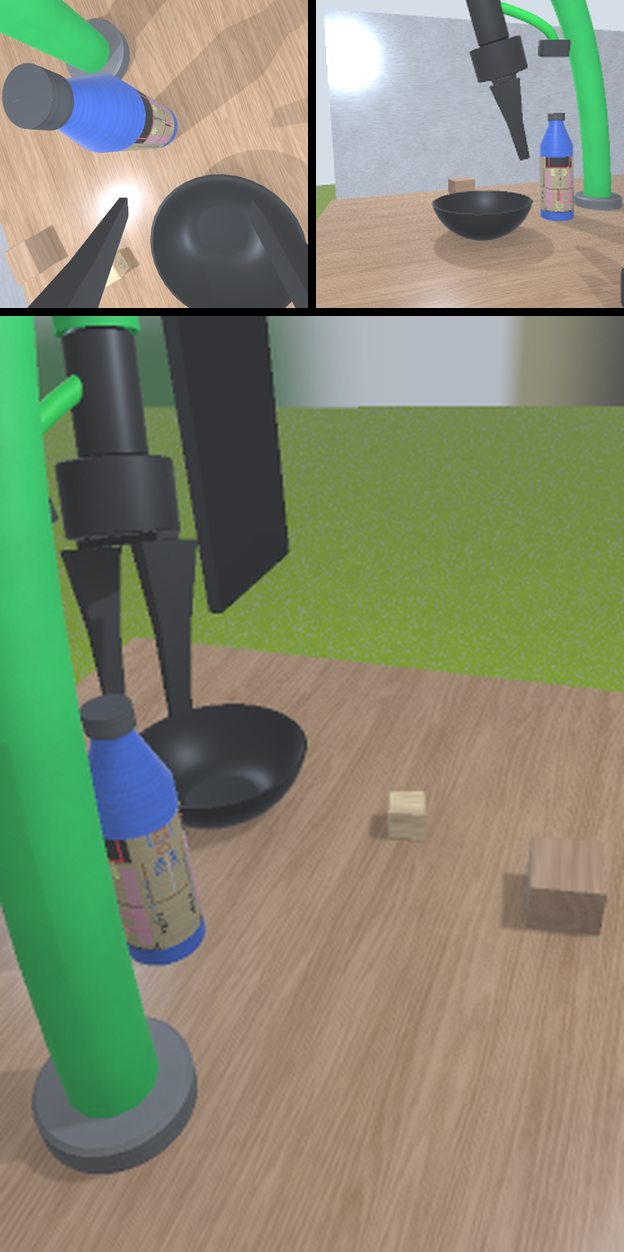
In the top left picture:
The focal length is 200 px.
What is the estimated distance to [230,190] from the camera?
0.231 meters

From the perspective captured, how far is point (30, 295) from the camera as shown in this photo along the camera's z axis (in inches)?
14.34

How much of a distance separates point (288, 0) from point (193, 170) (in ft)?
0.713

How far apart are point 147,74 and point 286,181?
217mm

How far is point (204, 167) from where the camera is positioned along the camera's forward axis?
25.4 cm

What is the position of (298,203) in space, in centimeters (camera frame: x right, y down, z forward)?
(16.4, 5.6, 22.0)

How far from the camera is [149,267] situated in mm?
287

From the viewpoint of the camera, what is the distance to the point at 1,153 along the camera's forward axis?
36.9 cm

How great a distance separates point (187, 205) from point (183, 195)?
0.87 inches

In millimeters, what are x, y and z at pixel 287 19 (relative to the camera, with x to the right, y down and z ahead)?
(148, -148, 214)

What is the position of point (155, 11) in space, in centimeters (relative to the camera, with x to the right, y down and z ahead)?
(0.3, -18.3, 26.5)

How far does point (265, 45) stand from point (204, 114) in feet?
0.331

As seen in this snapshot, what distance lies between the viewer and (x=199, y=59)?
0.249 metres

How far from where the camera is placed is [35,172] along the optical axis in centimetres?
34.6

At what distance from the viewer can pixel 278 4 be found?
0.711 feet

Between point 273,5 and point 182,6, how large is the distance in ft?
0.347

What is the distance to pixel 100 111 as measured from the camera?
123 mm

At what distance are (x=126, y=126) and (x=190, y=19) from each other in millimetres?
195
